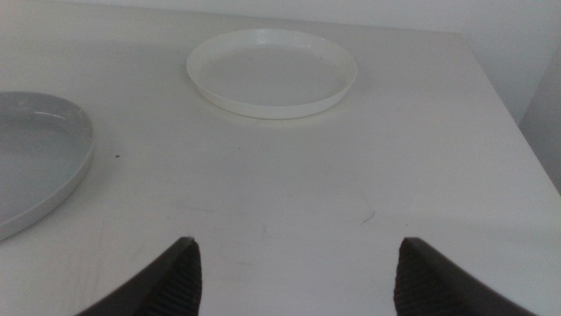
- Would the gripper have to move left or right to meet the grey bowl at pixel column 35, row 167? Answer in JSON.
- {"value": "left"}
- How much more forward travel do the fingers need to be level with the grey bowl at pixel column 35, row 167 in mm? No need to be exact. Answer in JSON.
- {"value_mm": 200}
